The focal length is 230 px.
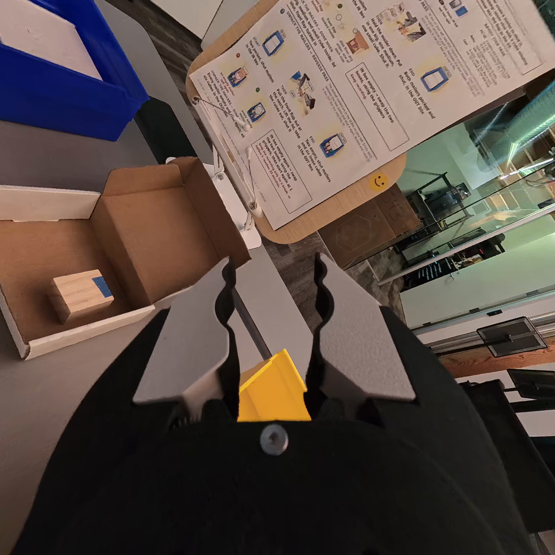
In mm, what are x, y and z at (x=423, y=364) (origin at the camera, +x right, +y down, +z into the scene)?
(44, 26, 70)

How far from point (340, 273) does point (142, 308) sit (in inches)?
9.16

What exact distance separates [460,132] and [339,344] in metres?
6.487

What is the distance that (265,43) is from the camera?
0.345 metres

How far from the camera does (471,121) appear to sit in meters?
4.614

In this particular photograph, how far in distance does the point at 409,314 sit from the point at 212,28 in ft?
15.715

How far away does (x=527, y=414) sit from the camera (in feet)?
9.458

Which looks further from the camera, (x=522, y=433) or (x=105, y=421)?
(x=522, y=433)

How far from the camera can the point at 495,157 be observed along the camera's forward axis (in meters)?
4.379

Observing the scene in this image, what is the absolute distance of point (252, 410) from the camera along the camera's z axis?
361 millimetres

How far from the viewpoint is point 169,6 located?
91.94 inches

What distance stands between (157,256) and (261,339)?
239mm

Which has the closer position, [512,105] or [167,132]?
[167,132]

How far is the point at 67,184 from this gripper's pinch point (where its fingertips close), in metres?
0.336

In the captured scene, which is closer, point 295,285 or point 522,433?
point 522,433

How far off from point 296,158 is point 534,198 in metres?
5.580

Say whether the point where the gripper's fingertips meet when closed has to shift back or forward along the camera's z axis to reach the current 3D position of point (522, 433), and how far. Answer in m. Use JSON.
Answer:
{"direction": "forward", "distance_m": 0.428}

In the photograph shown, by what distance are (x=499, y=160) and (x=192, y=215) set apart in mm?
6237

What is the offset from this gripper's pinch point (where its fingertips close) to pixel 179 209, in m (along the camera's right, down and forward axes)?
(-0.132, -0.080, 0.165)

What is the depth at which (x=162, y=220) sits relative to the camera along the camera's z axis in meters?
0.303

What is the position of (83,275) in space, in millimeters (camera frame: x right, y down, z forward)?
(-202, -2, 243)

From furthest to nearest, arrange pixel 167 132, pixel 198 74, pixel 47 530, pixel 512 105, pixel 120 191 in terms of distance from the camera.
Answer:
pixel 512 105
pixel 167 132
pixel 198 74
pixel 120 191
pixel 47 530

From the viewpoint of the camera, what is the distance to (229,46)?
36.1 centimetres

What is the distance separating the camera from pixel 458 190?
4.767 meters

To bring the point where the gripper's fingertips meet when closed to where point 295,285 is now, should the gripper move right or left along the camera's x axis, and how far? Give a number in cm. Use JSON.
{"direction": "right", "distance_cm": 15.0}

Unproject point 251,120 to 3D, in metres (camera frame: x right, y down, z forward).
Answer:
(-0.040, -0.242, 0.360)

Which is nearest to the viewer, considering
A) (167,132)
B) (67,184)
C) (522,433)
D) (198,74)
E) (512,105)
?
(67,184)
